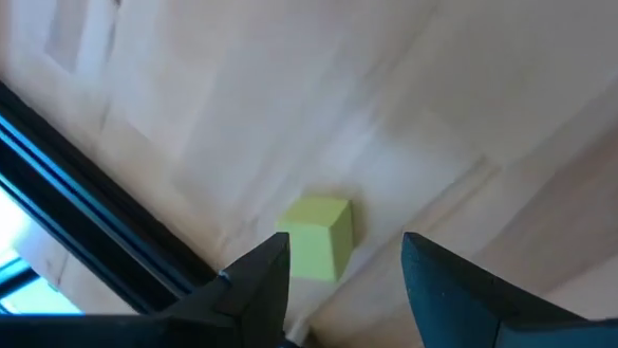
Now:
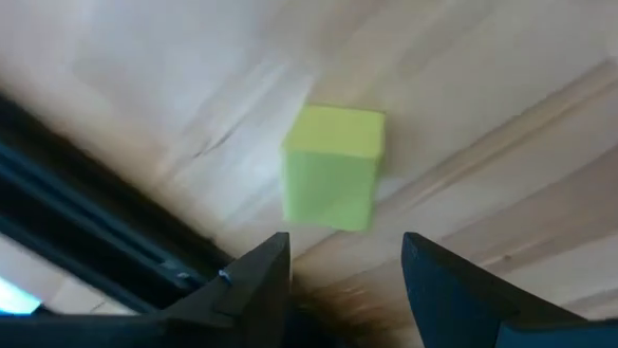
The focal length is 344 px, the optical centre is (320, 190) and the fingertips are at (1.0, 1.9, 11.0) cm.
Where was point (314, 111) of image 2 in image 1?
[306, 200]
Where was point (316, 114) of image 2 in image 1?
[307, 202]
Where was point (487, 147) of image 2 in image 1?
[423, 221]
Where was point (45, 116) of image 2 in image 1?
[154, 210]
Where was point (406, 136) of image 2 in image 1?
[366, 216]
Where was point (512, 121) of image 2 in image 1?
[435, 201]
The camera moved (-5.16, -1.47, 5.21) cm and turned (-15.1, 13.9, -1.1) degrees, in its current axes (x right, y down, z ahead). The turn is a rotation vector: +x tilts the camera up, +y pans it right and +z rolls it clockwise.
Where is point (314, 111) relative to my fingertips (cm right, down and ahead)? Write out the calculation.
In image 1: (306, 200)
Lens distortion: small
With the camera's turn undone = (306, 200) rotated by (15.1, -13.9, 1.1) degrees = (218, 105)
Disparity in x = 218 − 314 = -96 px
Pixels from centre = 218 − 320 = -102 px
Depth = (focal length × move right − pixels from centre × move ahead) ÷ disparity = (344 × (-5.16) − (-102) × 5.21) ÷ (-96) = (-1775.04 − (-531.42)) ÷ (-96) = -1243.62 ÷ (-96) = 13.0 cm
Right of the camera = (x − centre x) × depth ÷ focal length = (314 − 320) × 13.0 ÷ 344 = -0.2 cm
Down from the camera = (y − centre y) × depth ÷ focal length = (111 − 190) × 13.0 ÷ 344 = -3.0 cm
Offset = (right, down, depth) − fingertips = (-0.2, -3.0, 13.0) − (1.0, 1.9, 11.0) = (-1.2, -4.9, 2.0) cm
Between the fingers? no
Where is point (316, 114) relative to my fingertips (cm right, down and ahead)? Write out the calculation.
In image 1: (307, 202)
Lens distortion: small
With the camera's turn undone = (307, 202) rotated by (15.1, -13.9, 1.1) degrees = (220, 107)
Disparity in x = 220 − 316 = -96 px
Pixels from centre = 220 − 320 = -100 px
Depth = (focal length × move right − pixels from centre × move ahead) ÷ disparity = (344 × (-5.16) − (-100) × 5.21) ÷ (-96) = (-1775.04 − (-521)) ÷ (-96) = -1254.04 ÷ (-96) = 13.1 cm
Right of the camera = (x − centre x) × depth ÷ focal length = (316 − 320) × 13.1 ÷ 344 = -0.2 cm
Down from the camera = (y − centre y) × depth ÷ focal length = (114 − 190) × 13.1 ÷ 344 = -2.9 cm
Offset = (right, down, depth) − fingertips = (-0.2, -2.9, 13.1) − (1.0, 1.9, 11.0) = (-1.2, -4.8, 2.1) cm
Between the fingers? no
